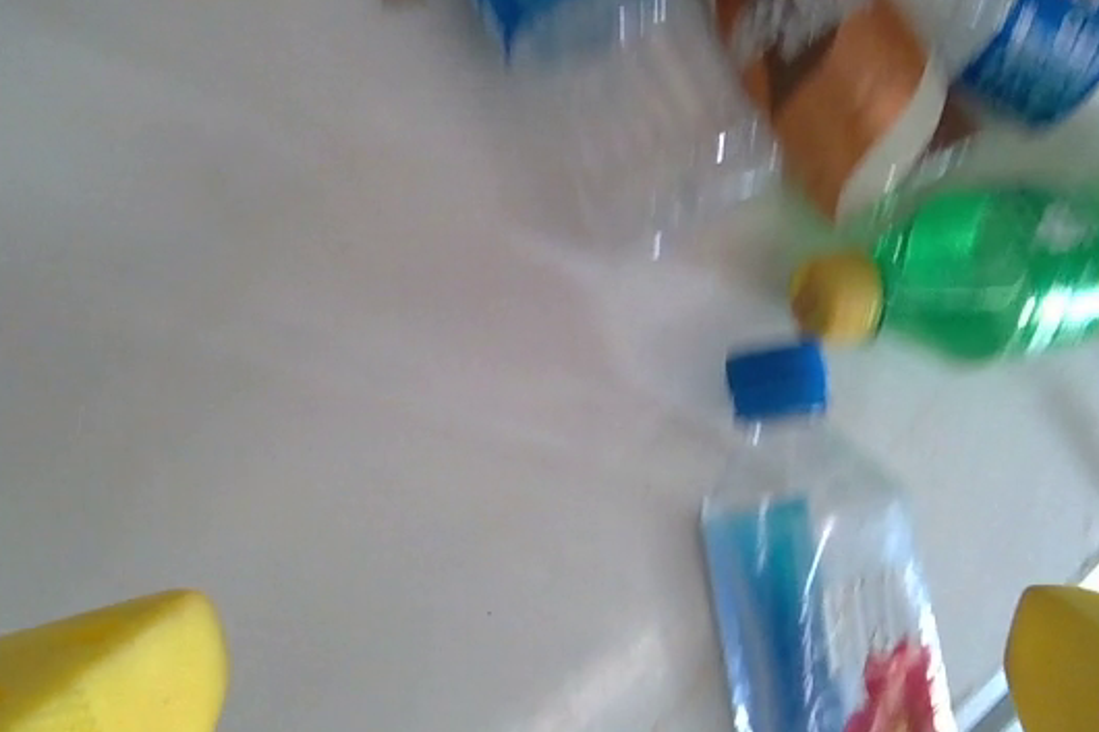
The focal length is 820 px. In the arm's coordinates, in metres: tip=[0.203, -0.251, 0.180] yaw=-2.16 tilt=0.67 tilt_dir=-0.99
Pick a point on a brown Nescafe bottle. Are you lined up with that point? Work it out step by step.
Brown Nescafe bottle: at (832, 61)
Going straight down, the gripper lands at: (456, 527)
Gap right in the picture ≈ 0.106 m
Gap up in the picture ≈ 0.140 m
Picture right, in the arm's axes = (cos(yaw), sin(yaw)) = (cos(-2.16), sin(-2.16)) = (-0.556, -0.831)
Picture up, in the arm's axes = (-sin(yaw), cos(yaw)) = (0.831, -0.556)
Move = gap right · picture right + gap up · picture up = 0.106 · (-0.556, -0.831) + 0.140 · (0.831, -0.556) = (0.057, -0.166) m
Goal = tip + move = (0.203, -0.251) + (0.057, -0.166) = (0.260, -0.417) m
Length of the move = √(0.057² + (-0.166)²) = 0.176 m
Lined up (within 0.02 m)? 0.176 ≥ 0.02, so no
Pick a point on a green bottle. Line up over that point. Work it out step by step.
Green bottle: at (1029, 266)
Going straight down, the gripper lands at: (456, 527)
Gap right in the picture ≈ 0.167 m
Gap up in the picture ≈ 0.077 m
Picture right, in the arm's axes = (cos(yaw), sin(yaw)) = (cos(-2.16), sin(-2.16)) = (-0.556, -0.831)
Picture up, in the arm's axes = (-sin(yaw), cos(yaw)) = (0.831, -0.556)
Move = gap right · picture right + gap up · picture up = 0.167 · (-0.556, -0.831) + 0.077 · (0.831, -0.556) = (-0.029, -0.182) m
Goal = tip + move = (0.203, -0.251) + (-0.029, -0.182) = (0.174, -0.433) m
Length of the move = √((-0.029)² + (-0.182)²) = 0.184 m
Lined up before the move (within 0.02 m)? 0.184 ≥ 0.02, so no
